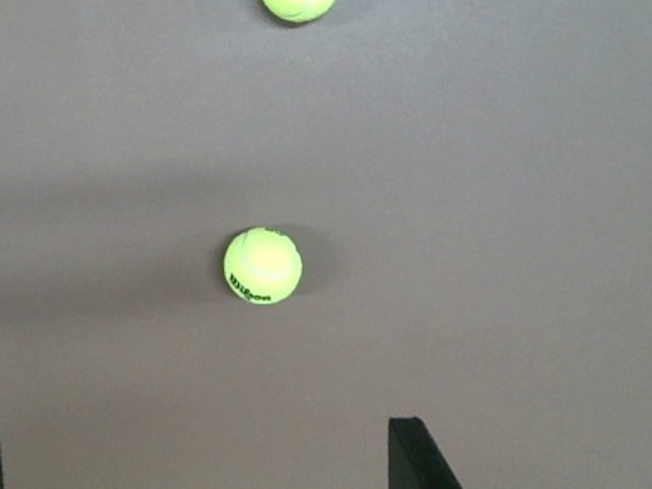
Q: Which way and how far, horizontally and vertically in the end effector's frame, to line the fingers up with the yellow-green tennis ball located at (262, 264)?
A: right by 0.035 m, down by 0.049 m
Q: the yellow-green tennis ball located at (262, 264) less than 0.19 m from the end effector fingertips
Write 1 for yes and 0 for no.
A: 0
